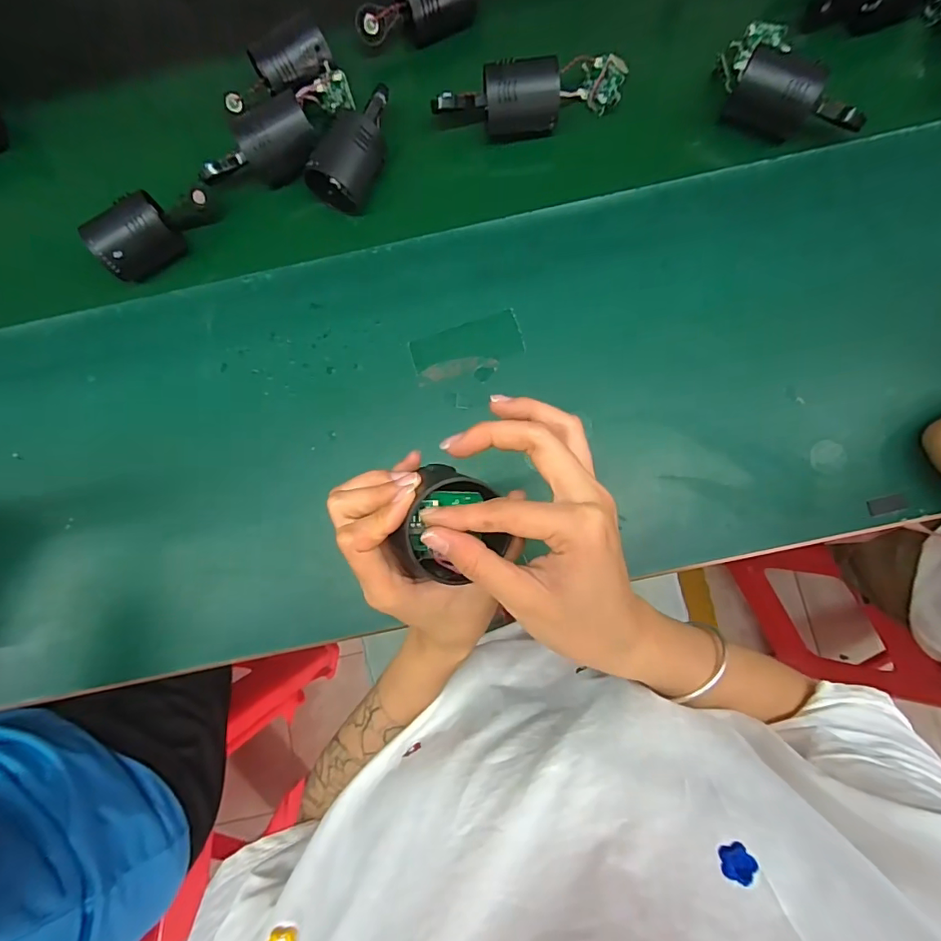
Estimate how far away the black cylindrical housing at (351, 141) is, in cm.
46.3
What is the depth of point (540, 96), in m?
0.438
